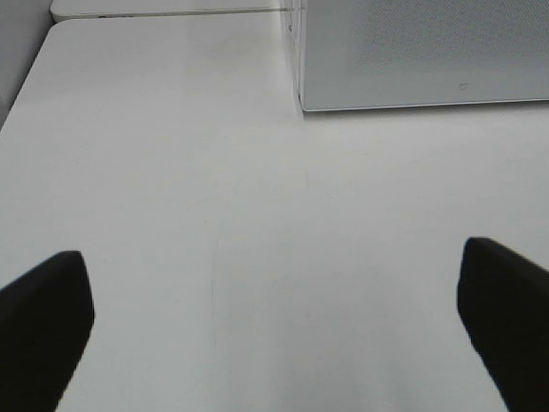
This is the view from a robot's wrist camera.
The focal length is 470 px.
### When you look at this picture and think about how far things are from the camera, which would you say is nearer, the table at (164, 166) or the spot at pixel (122, 71)?
The table at (164, 166).

### depth check: the spot at pixel (401, 102) vs the spot at pixel (135, 262), which is farther
The spot at pixel (401, 102).

### Which one is more in the foreground, the spot at pixel (67, 277) or the spot at pixel (6, 195)?
The spot at pixel (67, 277).

### Assess if the shut microwave at (440, 42) is at a larger distance from the camera than the spot at pixel (217, 309). True or false?
True.

### What's the range from the camera to the spot at pixel (217, 269)? Round it.
Roughly 42cm.

### What is the Euclidean distance between the spot at pixel (217, 269) and the shut microwave at (440, 42)? Round it.
Roughly 31cm.

### Any idea how far the spot at pixel (401, 102) is from the table at (164, 166)? Round it.
Roughly 27cm.

